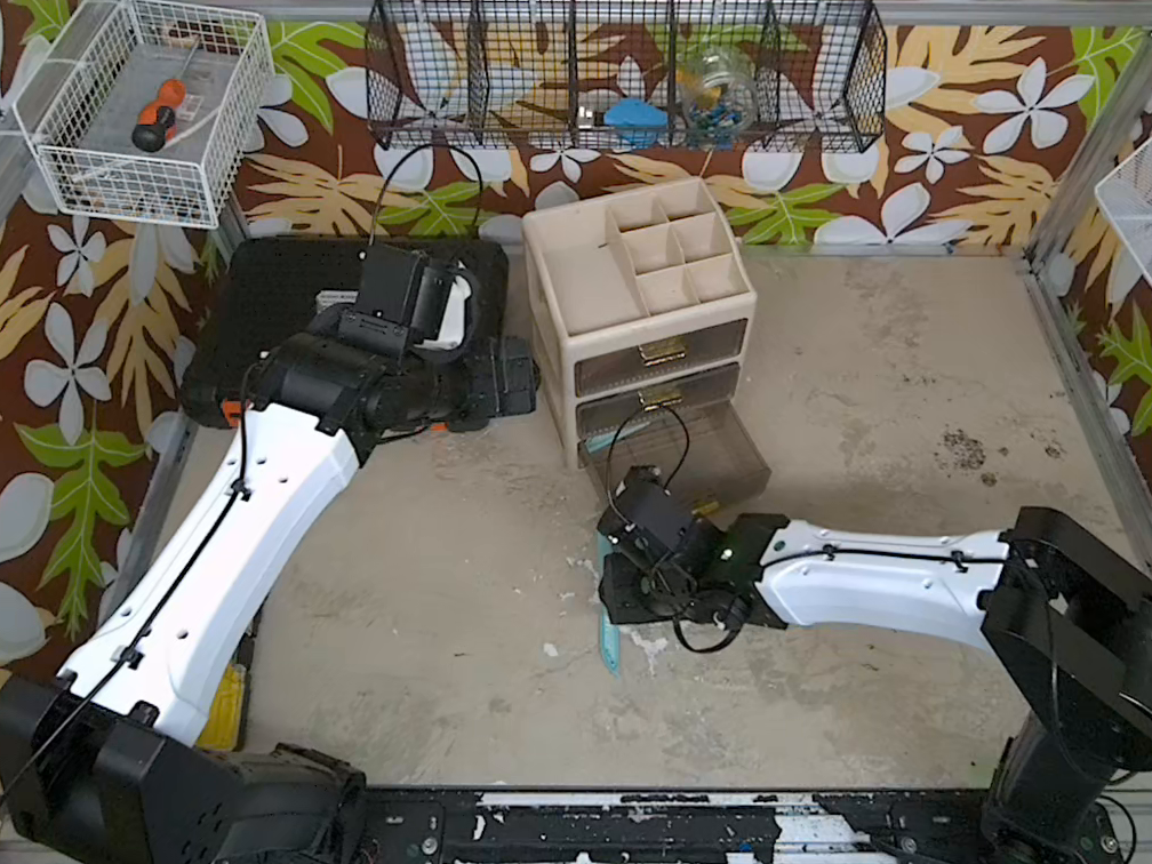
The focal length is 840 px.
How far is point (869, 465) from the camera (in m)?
1.014
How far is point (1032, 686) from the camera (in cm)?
47.2
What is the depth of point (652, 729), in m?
0.824
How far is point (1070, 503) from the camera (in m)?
0.983
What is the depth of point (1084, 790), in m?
0.560
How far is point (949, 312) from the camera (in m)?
1.190
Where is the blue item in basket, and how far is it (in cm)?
(636, 119), 96.9 cm
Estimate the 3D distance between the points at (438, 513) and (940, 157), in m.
0.818
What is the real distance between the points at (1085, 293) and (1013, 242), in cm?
14.1
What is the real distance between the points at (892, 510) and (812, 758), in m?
0.300
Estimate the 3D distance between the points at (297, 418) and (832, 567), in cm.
36.7
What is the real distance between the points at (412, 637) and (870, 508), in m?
0.540
